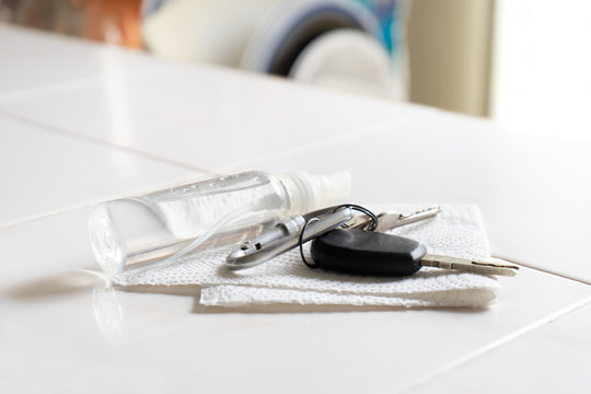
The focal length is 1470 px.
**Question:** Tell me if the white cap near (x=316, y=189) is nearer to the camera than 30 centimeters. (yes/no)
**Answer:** No

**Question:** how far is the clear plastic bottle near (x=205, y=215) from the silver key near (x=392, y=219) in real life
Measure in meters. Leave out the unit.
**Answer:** 0.070

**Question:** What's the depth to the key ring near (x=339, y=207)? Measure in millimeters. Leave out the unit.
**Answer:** 527

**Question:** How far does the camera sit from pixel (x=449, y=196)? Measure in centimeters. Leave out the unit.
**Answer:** 61.5

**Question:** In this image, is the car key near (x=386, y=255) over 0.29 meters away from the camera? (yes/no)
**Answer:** Yes

